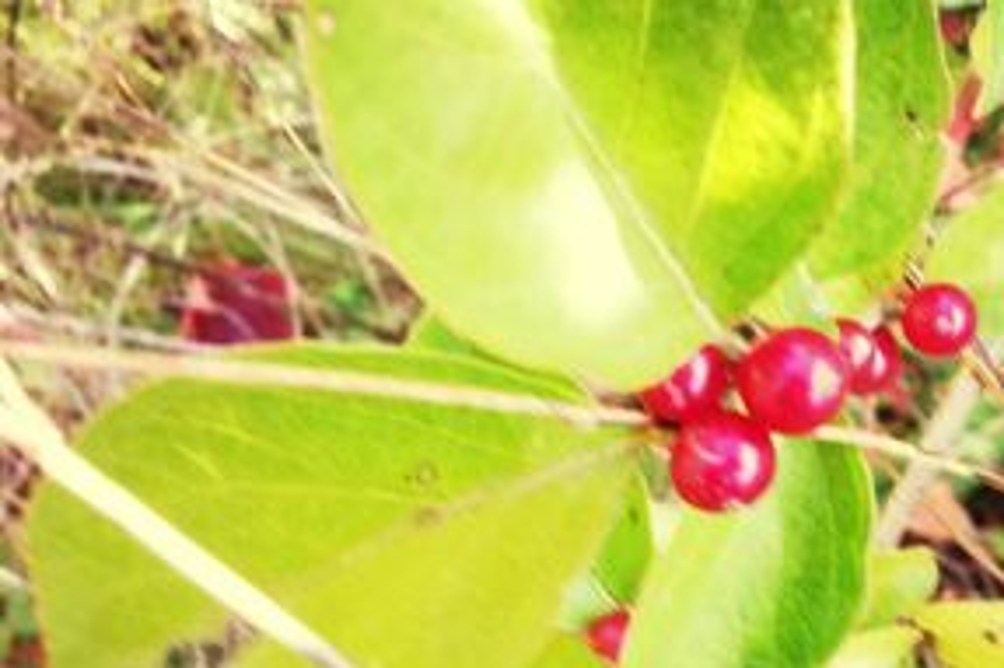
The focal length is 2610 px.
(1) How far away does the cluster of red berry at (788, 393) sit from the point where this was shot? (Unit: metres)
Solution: 0.168 metres
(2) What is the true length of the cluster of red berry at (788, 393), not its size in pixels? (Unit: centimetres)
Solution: 2.2 centimetres
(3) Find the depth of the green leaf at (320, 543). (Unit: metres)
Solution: 0.172 metres
